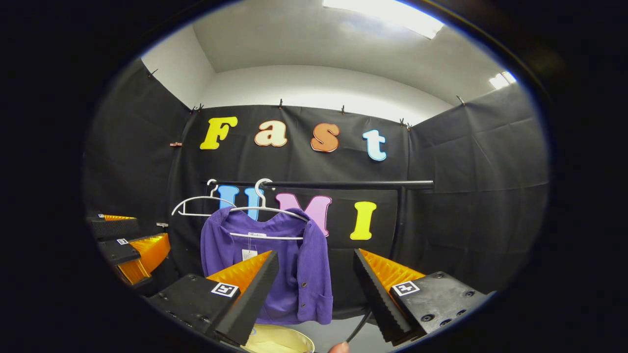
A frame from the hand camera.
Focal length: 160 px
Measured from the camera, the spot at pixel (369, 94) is 147 cm away.
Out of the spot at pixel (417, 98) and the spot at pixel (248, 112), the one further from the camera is the spot at pixel (417, 98).
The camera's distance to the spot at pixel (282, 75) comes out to 143 cm.
